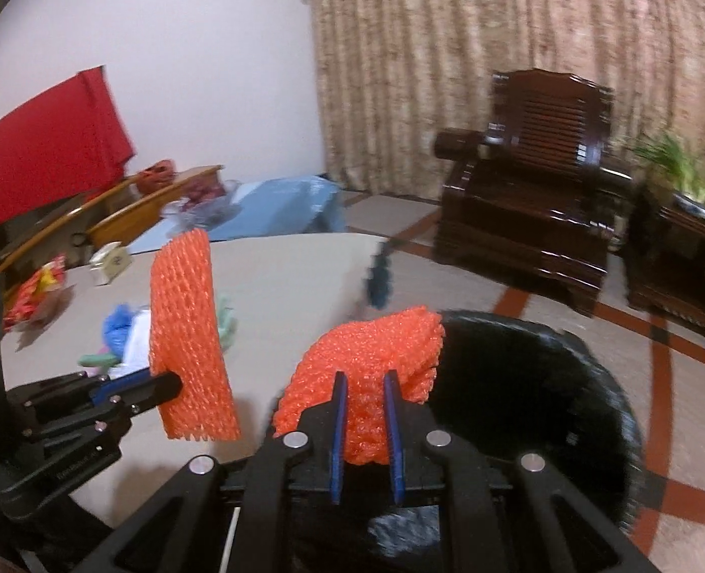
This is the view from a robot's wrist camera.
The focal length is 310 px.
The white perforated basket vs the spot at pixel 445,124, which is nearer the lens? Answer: I don't see the white perforated basket anywhere in the frame.
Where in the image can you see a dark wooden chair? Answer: 541,200
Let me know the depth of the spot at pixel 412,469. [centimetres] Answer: 7cm
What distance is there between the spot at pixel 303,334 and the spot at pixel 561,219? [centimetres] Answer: 105cm
